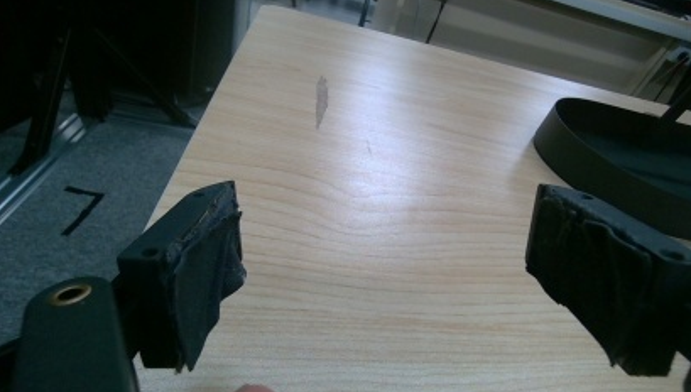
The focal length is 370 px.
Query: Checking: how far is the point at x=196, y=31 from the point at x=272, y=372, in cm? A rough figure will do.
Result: 128
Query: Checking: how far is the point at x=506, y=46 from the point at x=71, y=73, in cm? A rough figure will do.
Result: 142
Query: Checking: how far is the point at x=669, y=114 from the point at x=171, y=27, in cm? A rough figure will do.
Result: 124
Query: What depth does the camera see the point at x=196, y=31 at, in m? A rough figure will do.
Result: 1.16
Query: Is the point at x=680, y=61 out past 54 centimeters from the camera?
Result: yes
